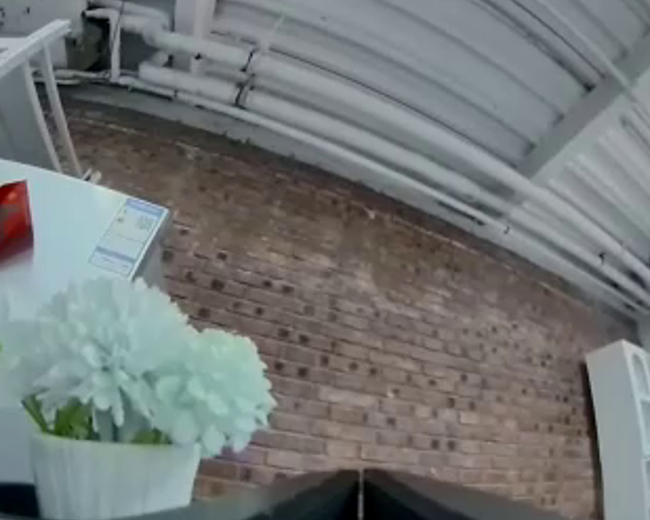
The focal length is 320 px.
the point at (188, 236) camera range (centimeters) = 118.5
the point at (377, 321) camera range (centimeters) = 124.5
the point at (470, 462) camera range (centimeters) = 101.5
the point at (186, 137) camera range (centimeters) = 146.4
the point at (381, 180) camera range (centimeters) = 171.2
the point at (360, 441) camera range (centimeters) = 96.3
